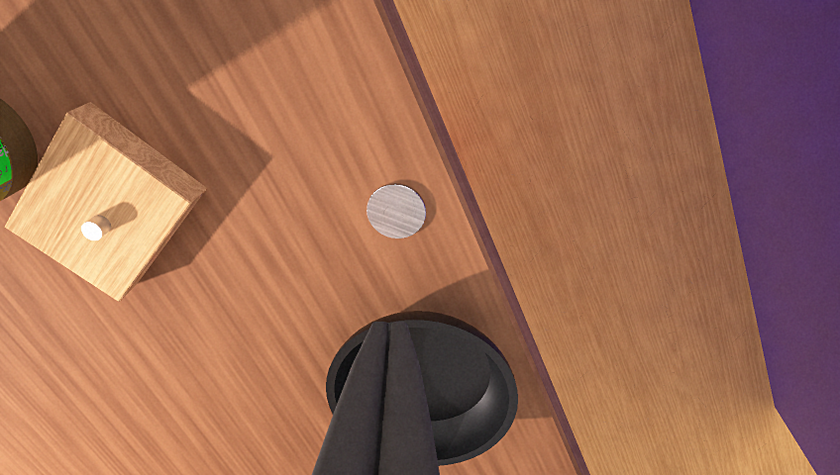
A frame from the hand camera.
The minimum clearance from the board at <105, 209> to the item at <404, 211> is 6.8 cm.
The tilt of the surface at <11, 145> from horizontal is 89°.
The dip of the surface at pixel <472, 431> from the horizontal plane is 65°.
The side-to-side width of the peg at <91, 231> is 0.8 cm.
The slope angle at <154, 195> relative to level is 0°.
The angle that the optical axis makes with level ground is 62°.
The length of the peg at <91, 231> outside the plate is 0.7 cm.
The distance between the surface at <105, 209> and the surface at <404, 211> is 12.2 cm.
